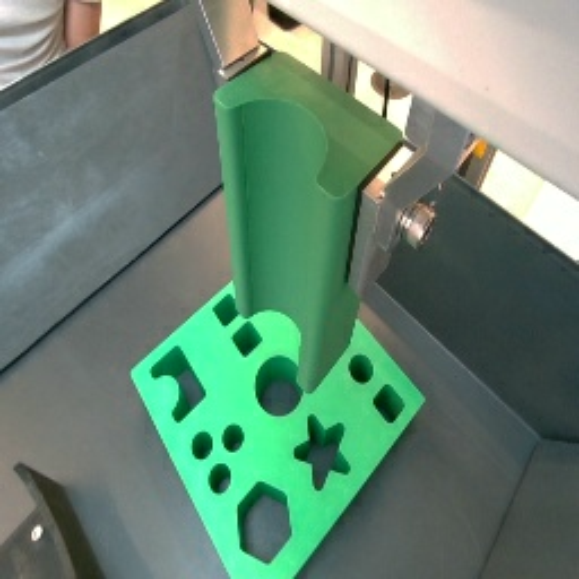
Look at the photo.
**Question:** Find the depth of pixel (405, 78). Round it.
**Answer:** about 7 centimetres

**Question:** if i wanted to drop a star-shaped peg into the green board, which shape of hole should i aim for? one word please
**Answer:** star

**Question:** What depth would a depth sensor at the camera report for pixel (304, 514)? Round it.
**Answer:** about 33 centimetres

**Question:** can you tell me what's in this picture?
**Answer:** a gripper holds a green block with a curved groove above a bright green board with variously shaped holes, inside a dark grey walled area.

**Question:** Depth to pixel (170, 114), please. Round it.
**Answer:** about 54 centimetres

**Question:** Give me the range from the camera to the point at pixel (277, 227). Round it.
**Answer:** about 15 centimetres

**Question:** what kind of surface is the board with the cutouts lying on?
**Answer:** a dark grey flat surface

